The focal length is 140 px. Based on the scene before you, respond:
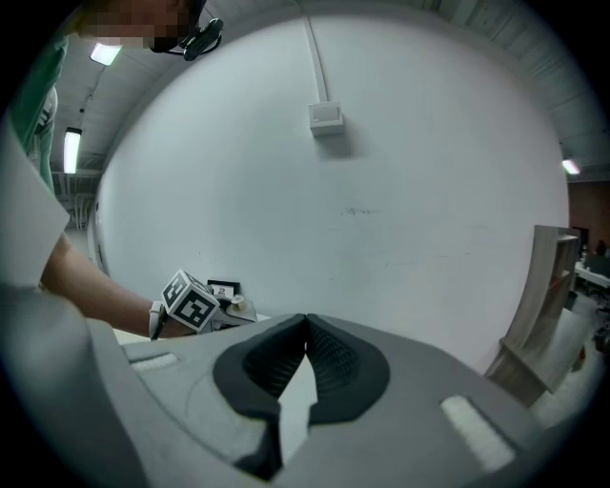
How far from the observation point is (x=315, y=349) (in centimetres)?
9.1

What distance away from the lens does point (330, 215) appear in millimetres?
383

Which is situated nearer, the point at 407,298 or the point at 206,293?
the point at 206,293

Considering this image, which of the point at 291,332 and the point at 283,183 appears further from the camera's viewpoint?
the point at 283,183

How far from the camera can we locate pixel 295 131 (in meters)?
0.363

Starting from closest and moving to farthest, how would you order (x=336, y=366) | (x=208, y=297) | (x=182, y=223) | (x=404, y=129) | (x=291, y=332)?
(x=336, y=366) → (x=291, y=332) → (x=208, y=297) → (x=404, y=129) → (x=182, y=223)

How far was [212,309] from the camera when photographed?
0.209 meters

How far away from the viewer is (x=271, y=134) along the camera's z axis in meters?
0.378

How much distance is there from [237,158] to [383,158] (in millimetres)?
446

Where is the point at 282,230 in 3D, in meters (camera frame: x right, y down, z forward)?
(-0.069, -0.038, 0.415)

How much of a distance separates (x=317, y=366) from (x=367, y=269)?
0.341 metres

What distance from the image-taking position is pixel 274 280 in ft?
1.458

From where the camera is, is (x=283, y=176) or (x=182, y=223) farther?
(x=182, y=223)

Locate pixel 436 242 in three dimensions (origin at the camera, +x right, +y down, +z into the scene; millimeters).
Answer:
(376, -2, 334)

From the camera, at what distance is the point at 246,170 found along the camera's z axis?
0.410 meters

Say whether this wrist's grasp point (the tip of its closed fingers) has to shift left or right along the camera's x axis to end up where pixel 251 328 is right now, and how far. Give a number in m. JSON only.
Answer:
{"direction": "left", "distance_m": 0.030}

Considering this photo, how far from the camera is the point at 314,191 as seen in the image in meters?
0.381

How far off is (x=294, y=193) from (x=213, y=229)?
0.326 metres

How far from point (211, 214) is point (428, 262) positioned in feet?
2.387

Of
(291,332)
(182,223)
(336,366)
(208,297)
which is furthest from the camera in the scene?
(182,223)

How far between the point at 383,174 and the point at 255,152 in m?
0.384

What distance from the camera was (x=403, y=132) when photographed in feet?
1.000

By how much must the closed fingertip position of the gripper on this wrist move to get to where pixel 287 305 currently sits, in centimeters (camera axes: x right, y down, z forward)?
(-5.5, 15.1, 34.1)

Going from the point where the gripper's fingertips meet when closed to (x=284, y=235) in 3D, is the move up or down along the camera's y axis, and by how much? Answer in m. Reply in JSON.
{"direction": "up", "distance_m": 0.075}

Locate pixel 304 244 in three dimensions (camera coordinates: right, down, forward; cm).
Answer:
(-0.5, 0.3, 40.8)

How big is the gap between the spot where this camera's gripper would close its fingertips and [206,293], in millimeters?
199

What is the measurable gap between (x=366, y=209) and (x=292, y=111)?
14.84 inches
